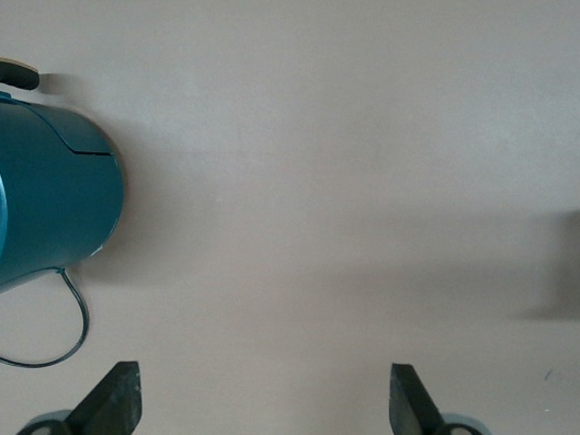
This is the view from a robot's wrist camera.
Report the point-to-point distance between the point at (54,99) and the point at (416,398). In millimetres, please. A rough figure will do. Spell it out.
six hundred fifty-six millimetres
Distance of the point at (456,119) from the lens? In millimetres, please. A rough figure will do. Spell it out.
six hundred one millimetres
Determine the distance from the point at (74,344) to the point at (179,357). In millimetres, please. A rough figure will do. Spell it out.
one hundred sixty-six millimetres
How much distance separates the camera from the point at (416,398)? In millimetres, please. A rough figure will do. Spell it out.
one hundred twenty-three millimetres
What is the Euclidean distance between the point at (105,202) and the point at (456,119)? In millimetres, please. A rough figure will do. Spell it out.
four hundred ninety-six millimetres
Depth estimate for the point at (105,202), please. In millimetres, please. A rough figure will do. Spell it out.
five hundred sixty-eight millimetres
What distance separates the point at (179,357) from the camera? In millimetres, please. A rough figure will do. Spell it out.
six hundred fifty-one millimetres
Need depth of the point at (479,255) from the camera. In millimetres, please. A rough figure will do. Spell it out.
six hundred twenty-one millimetres
